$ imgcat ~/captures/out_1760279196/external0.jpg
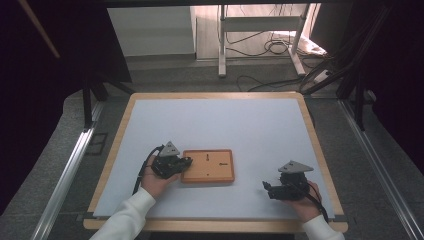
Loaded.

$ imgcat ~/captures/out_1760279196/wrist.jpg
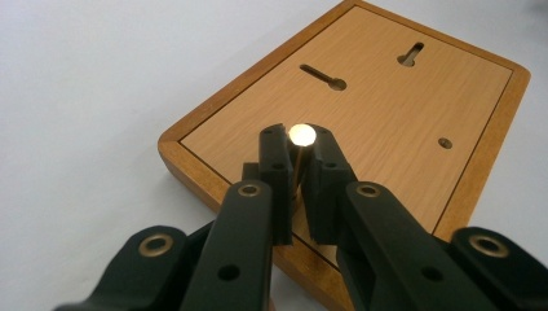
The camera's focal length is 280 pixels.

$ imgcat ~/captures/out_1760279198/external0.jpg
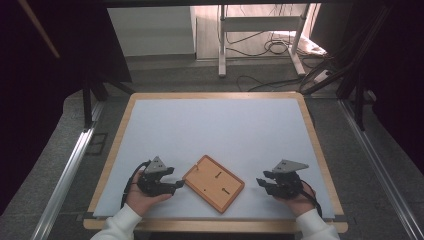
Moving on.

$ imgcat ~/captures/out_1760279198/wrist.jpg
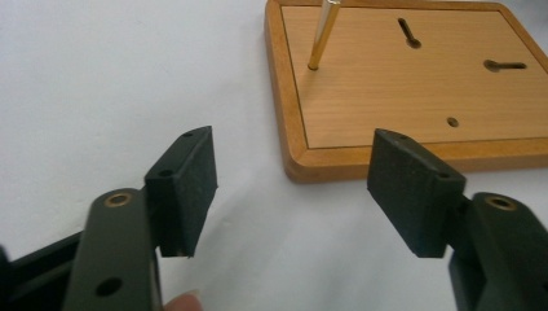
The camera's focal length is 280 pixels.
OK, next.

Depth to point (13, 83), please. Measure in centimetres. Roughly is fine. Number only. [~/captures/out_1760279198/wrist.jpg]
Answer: 15
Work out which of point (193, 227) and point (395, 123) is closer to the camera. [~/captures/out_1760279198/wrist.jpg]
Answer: point (193, 227)
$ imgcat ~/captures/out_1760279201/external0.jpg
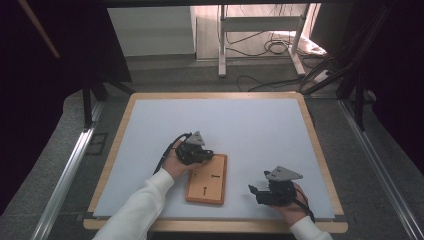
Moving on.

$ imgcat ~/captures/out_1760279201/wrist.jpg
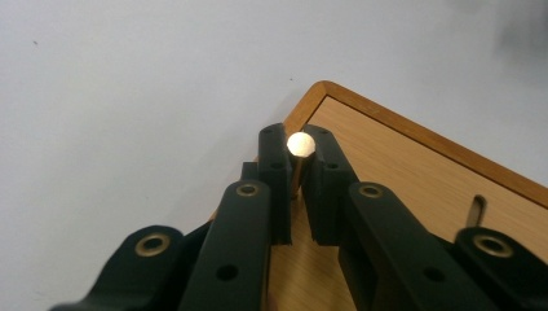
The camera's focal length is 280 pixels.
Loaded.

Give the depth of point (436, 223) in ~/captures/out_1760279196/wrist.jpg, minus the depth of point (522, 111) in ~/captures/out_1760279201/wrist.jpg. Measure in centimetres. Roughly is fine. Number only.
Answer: -6
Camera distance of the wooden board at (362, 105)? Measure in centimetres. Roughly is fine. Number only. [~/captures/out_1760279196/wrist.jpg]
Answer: 15
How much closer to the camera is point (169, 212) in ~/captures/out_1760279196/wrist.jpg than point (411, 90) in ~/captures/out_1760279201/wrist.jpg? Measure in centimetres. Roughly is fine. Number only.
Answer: 4
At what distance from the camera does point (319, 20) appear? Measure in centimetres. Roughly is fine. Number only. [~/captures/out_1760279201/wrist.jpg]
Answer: 20
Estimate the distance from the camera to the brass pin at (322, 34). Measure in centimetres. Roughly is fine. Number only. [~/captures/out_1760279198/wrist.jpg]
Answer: 14
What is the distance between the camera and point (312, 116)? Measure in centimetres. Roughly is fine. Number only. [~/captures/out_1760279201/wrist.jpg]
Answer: 13
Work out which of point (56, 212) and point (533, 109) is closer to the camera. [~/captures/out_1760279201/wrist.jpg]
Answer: point (56, 212)
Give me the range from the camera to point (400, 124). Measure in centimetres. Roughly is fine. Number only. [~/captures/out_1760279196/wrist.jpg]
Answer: 14
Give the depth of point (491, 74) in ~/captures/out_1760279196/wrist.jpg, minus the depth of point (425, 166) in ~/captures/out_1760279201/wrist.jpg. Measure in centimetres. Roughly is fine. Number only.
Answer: 4
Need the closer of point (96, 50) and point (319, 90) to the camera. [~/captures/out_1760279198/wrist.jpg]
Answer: point (319, 90)
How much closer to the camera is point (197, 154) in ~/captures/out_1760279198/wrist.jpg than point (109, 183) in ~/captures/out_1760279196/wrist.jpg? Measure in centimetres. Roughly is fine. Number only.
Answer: 5
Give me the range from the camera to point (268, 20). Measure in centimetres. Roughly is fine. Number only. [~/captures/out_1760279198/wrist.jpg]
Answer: 17
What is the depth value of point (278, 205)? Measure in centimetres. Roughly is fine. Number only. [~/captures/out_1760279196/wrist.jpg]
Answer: 8
